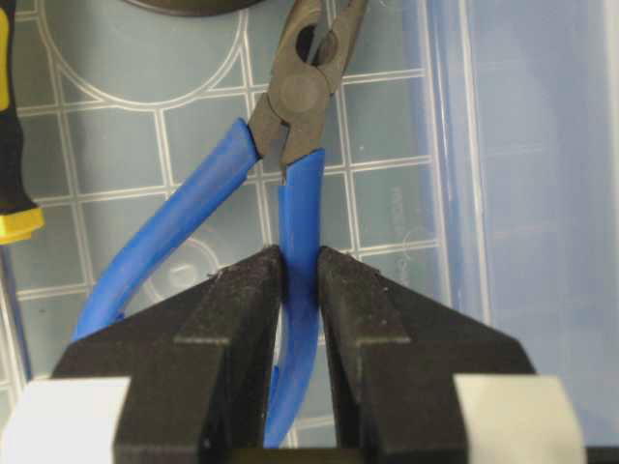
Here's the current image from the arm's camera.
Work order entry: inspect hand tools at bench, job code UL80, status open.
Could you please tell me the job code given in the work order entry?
The job code in the work order entry is UL80.
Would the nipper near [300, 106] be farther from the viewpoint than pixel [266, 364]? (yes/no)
yes
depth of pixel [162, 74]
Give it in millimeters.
167
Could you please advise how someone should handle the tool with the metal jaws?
Hold it by its covered handles and keep fingers clear of the metal jaws.
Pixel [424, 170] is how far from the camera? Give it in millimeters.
180
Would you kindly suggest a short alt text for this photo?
Gripper at blue-handled pliers on a gridded mat
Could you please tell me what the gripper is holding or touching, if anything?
The gripper's dark fingers appear to be closed around one of the blue handles of a hand tool.
